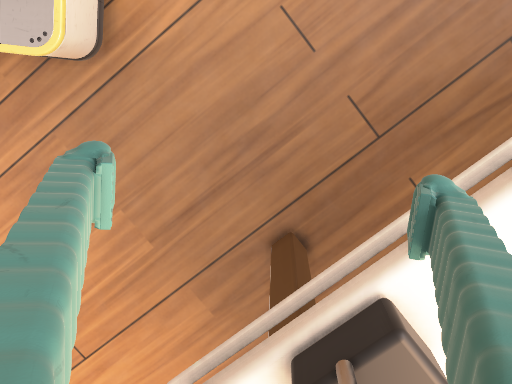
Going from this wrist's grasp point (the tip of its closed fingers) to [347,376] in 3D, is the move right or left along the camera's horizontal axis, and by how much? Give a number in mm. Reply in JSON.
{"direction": "right", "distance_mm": 74}

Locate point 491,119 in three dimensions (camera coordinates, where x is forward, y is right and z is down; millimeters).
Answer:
(1166, 567, -174)

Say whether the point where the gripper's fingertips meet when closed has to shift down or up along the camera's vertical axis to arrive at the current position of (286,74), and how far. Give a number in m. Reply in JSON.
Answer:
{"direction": "up", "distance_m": 0.284}

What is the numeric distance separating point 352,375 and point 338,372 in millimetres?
14

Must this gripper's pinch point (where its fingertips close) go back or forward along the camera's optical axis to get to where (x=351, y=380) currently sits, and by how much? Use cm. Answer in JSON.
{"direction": "forward", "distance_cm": 10.8}

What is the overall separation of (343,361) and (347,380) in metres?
0.028

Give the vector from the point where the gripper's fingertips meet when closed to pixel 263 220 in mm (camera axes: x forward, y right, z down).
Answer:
(944, 15, 71)

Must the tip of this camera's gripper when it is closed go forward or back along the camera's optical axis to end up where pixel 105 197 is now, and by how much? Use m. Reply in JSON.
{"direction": "back", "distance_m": 0.041}

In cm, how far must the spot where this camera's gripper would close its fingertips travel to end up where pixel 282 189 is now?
92.6

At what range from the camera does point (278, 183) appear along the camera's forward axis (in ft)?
4.014

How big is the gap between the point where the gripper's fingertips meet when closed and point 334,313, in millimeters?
266

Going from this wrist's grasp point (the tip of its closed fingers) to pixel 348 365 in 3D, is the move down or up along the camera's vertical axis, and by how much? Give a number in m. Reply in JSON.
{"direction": "down", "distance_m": 0.153}

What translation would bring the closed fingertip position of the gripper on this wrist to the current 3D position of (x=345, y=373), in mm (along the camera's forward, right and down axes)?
(118, 73, 156)

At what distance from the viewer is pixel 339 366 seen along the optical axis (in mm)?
434

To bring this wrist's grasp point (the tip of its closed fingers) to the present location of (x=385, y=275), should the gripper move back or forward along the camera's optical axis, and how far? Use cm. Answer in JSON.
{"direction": "forward", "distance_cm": 20.8}

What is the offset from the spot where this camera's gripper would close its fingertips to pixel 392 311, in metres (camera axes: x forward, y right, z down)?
(0.170, 0.129, 0.115)

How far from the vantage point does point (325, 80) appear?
116.2 cm

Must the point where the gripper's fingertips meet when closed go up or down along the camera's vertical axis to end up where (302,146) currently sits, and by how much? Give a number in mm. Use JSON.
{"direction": "up", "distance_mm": 115}

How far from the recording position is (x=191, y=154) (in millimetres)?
1216
